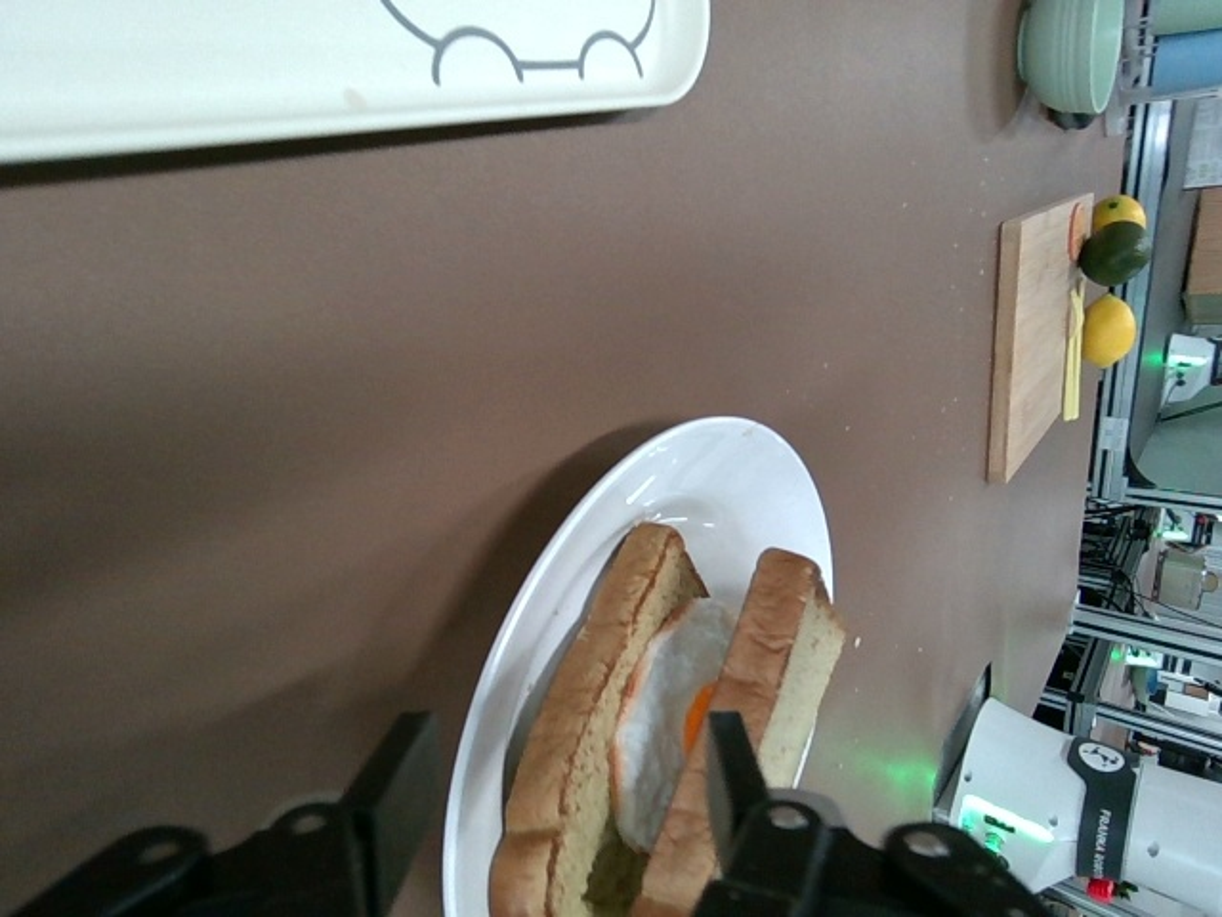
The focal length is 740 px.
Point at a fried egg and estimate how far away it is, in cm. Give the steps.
Location: (669, 692)
Edges: (620, 834), (699, 601)
Size in pixels = √((699 − 620)² + (834 − 601)²) = 246 px
Real size ≈ 8.2 cm
Depth = focal length × real size / size in pixels = 740 × 8.2 / 246 = 24.7 cm
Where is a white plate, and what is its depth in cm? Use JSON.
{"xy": [718, 478], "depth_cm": 28.1}
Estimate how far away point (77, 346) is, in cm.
14.1
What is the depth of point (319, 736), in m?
0.192
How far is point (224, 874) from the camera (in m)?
0.108
